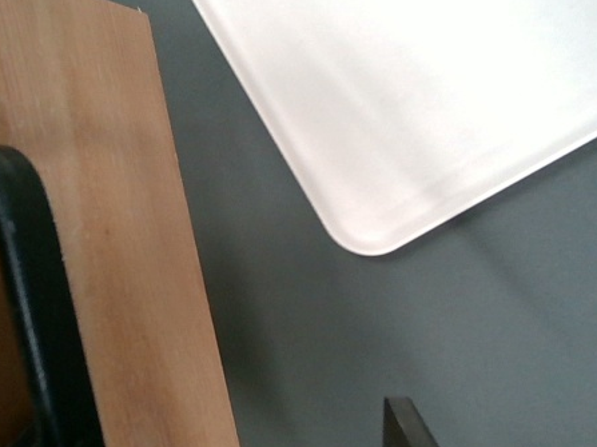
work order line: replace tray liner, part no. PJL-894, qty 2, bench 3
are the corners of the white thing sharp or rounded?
the visible one is rounded
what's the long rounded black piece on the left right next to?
a light brown wooden piece
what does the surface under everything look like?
plain, dark grey and smooth
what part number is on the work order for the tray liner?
PJL-894
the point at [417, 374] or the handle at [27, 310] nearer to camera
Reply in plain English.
The handle at [27, 310], by the look of it.
